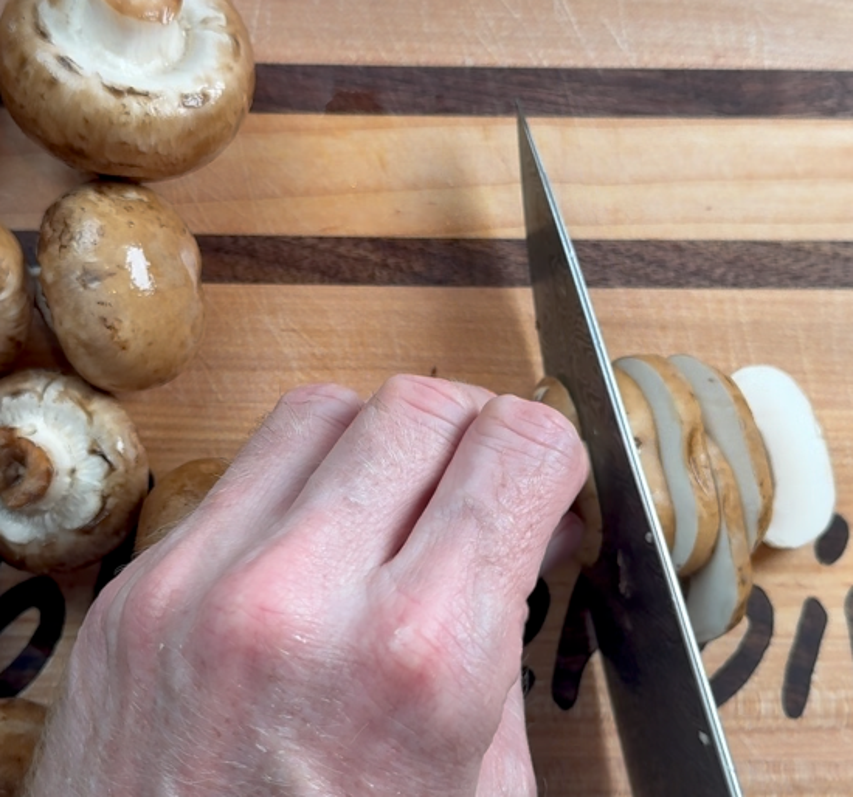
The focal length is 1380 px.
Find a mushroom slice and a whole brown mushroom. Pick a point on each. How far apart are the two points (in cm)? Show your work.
Mushroom slice: pixel (680, 458), depth ≈ 28.8 cm
Whole brown mushroom: pixel (121, 286), depth ≈ 30.3 cm
Difference in the image plane ≈ 12.5 cm
Depth difference = 30.3 - 28.8 = 1.5 cm
Total distance = √(difference in the image plane² + depth difference²) = √(12.5² + 1.5²) = 12.6 cm
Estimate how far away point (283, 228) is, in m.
0.35
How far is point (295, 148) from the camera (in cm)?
35.5
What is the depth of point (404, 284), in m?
0.35
